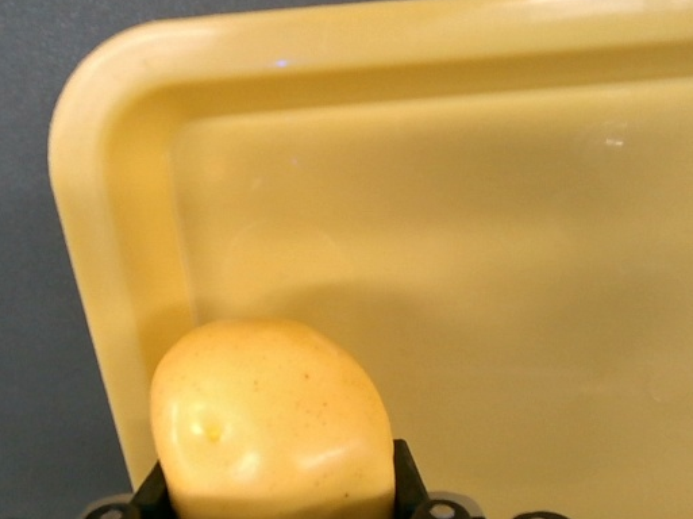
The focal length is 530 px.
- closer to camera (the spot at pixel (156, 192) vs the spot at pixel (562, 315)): The spot at pixel (156, 192)
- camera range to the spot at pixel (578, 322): 18.3 cm
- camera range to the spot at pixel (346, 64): 13.8 cm
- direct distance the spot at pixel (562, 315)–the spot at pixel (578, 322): 0.7 cm
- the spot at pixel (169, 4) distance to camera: 15.0 cm
